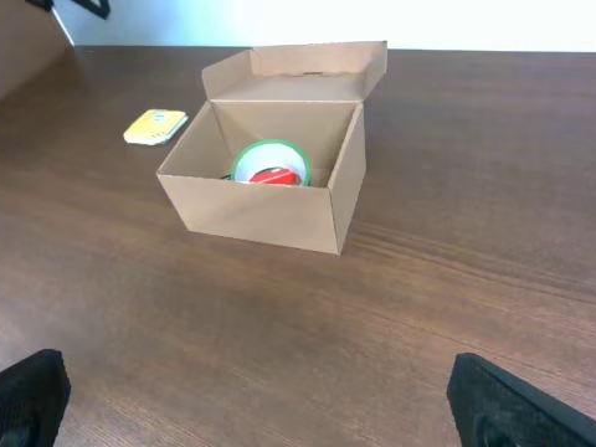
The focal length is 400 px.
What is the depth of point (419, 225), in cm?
43.0
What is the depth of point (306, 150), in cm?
50.4
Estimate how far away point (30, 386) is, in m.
0.080
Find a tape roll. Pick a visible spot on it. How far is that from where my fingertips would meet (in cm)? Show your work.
Where the fingertips would meet: at (258, 369), depth ≈ 9.5 cm
Tape roll: at (267, 154), depth ≈ 46.9 cm
Ahead = object depth - fingertip depth = 46.9 - 9.5 = 37.4 cm
Right of the fingertips ≈ 0.9 cm
Down from the fingertips ≈ -11.3 cm
Straight-line distance = √(ahead² + right² + down²) = √(37.4² + 0.9² + (-11.3)²) = 39.1 cm
